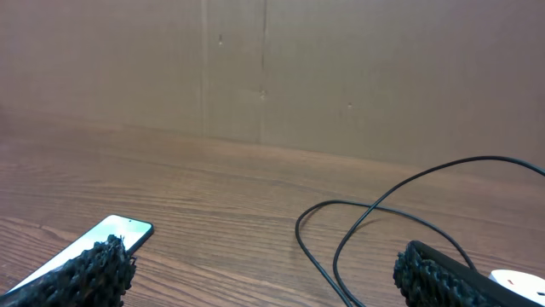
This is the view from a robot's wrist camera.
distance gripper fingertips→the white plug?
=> roughly 347 millimeters
